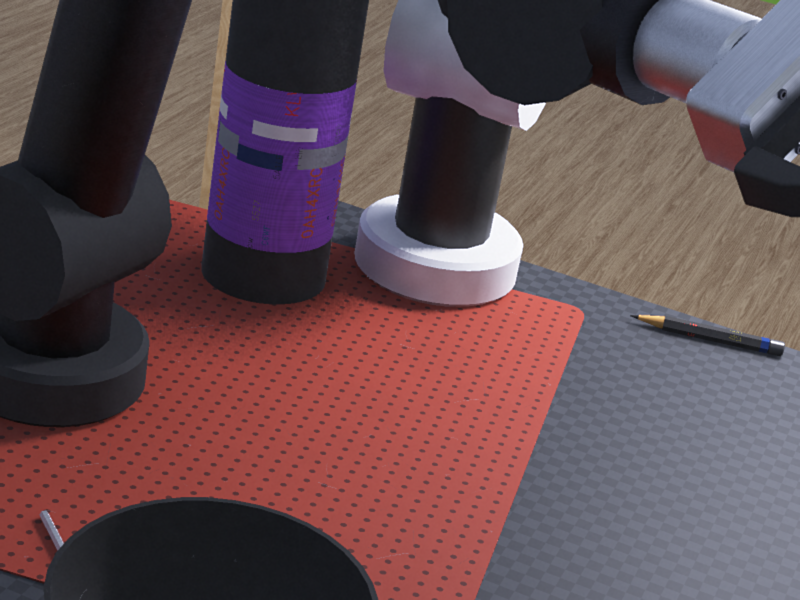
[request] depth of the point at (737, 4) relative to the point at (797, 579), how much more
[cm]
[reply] The point at (737, 4) is more remote from the camera than the point at (797, 579) by 440.0 cm.
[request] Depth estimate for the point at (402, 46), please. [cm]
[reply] In this image, the depth of the point at (402, 46) is roughly 116.1 cm.
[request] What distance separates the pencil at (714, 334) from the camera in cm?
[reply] The pencil at (714, 334) is at a depth of 123.5 cm.
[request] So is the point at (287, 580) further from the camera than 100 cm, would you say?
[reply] no
